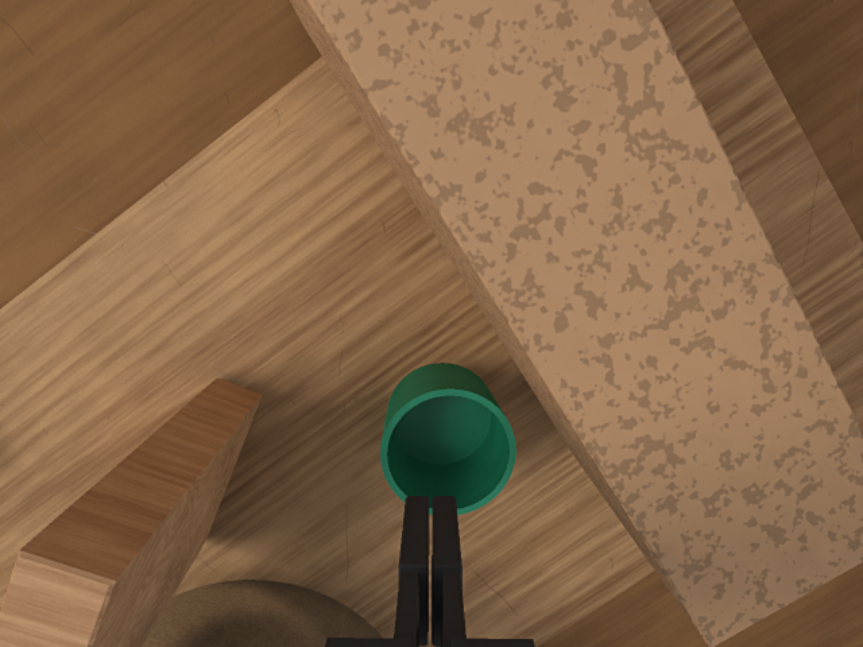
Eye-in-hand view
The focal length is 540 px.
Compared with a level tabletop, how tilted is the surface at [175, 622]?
77°.
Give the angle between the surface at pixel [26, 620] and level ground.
0°.
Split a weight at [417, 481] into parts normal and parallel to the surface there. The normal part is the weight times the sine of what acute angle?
2°.
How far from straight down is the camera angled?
12°.
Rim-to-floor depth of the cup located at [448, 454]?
3.6 cm.
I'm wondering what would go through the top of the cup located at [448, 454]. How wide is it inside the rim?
4.6 cm.
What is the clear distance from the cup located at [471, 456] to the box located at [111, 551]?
5.3 cm.
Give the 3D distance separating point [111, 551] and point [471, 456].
14.8 cm.
